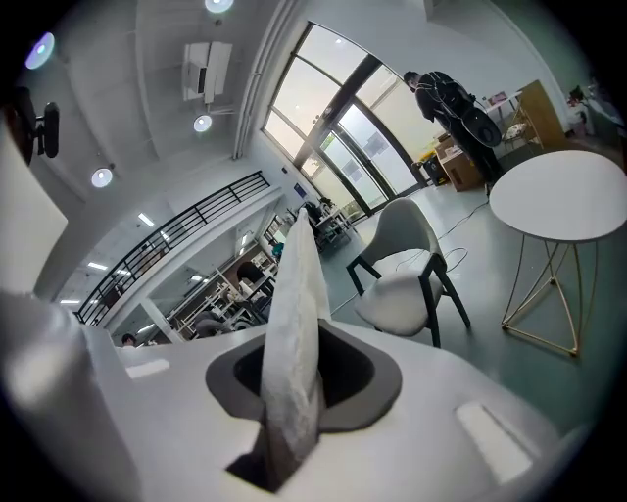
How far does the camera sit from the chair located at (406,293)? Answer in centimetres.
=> 58 cm
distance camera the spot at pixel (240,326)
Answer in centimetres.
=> 287 cm
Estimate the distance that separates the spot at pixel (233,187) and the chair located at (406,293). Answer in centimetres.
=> 536 cm
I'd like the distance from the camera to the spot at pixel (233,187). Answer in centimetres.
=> 444 cm
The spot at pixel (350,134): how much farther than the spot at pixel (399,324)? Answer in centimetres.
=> 236 cm
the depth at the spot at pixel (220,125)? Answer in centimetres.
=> 376 cm
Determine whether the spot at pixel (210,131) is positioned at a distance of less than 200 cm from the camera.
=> no
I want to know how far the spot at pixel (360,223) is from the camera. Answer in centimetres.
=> 403 cm
